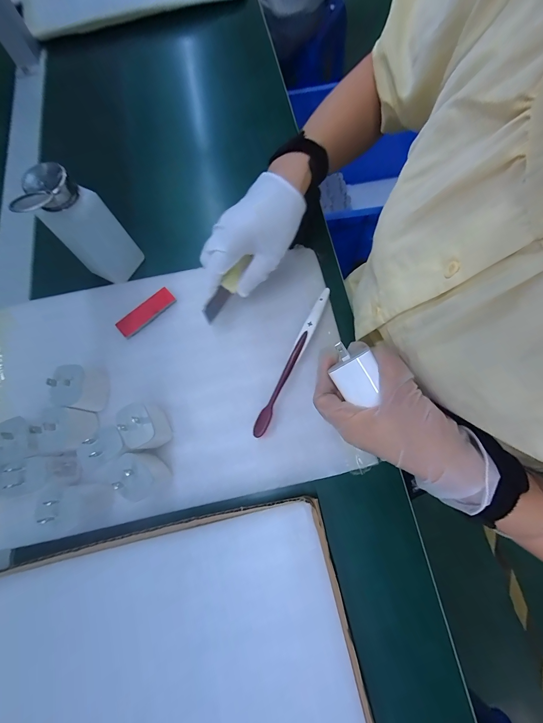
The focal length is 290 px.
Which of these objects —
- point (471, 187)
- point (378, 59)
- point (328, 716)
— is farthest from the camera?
point (378, 59)

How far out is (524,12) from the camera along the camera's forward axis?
0.555 ft

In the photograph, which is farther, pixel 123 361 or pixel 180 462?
pixel 123 361

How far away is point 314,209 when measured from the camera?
0.37 meters

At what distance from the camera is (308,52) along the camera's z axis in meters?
0.99

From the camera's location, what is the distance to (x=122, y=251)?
369mm

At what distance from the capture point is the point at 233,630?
259mm

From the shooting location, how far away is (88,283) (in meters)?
0.41

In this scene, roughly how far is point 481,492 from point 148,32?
0.87 m

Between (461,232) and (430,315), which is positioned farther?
(430,315)

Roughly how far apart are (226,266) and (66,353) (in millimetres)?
216

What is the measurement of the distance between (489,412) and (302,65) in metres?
1.35

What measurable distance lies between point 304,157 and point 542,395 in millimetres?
284

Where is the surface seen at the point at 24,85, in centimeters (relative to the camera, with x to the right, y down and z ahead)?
(-43.6, -48.6, 50.7)

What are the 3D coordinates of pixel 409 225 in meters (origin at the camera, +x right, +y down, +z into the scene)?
(0.109, -0.108, 0.228)

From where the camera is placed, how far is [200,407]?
1.034 ft

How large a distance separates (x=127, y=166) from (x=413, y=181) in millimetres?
815

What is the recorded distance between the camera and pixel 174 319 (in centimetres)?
34.5

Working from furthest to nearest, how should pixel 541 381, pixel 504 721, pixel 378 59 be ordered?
1. pixel 504 721
2. pixel 378 59
3. pixel 541 381

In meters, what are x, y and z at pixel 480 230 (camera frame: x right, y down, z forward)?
(0.133, -0.084, 0.184)

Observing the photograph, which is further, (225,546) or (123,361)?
(123,361)

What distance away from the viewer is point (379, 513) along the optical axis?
0.948 ft

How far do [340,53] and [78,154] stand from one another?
1.23 m
